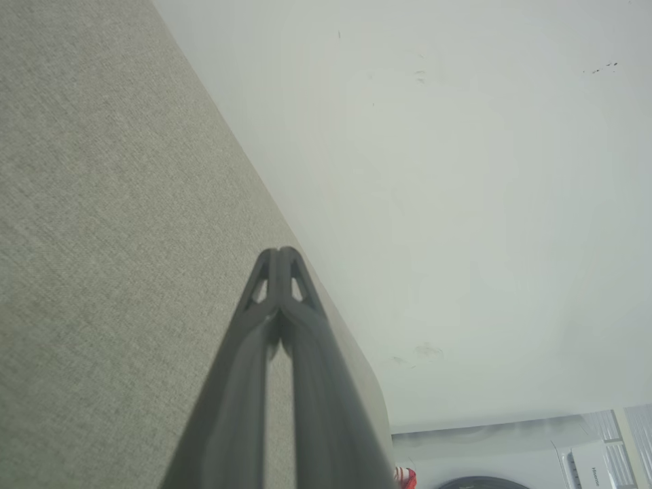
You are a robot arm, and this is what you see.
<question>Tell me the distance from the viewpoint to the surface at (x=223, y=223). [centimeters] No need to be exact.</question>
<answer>29 centimeters</answer>
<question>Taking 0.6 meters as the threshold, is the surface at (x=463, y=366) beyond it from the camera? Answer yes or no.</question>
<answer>yes</answer>
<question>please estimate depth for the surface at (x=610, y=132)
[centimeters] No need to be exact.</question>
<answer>58 centimeters</answer>
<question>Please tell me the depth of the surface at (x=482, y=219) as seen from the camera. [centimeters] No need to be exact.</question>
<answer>69 centimeters</answer>
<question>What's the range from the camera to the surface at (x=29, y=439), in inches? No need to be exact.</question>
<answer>5 inches</answer>
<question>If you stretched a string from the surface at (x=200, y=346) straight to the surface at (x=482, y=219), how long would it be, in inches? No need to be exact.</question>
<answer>25 inches</answer>
